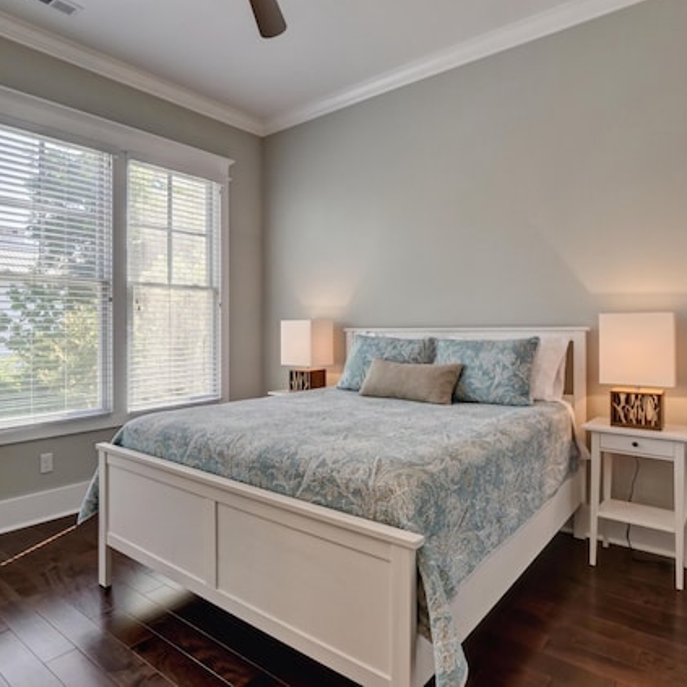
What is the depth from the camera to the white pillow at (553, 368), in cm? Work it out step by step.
Opposite edges: (554, 337), (545, 400)
Real span parallel to the image plane ≈ 35.6 cm
Span in pixels = √((554 − 545)² + (400 − 337)²) = 64 px
Focal length ≈ 510 px
Depth = focal length × real span / span in pixels = 510 × 35.6 / 64 = 283.7 cm
